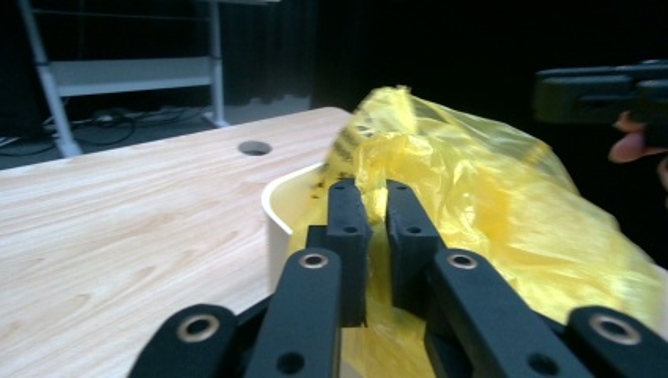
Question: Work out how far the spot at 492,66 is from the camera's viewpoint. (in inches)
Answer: 42.5

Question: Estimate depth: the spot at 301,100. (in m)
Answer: 2.637

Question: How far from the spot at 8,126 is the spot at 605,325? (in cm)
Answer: 215.0

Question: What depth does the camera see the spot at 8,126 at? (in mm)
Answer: 1541

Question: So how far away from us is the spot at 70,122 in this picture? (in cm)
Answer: 176.1

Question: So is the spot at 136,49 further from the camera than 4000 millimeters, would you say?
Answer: no

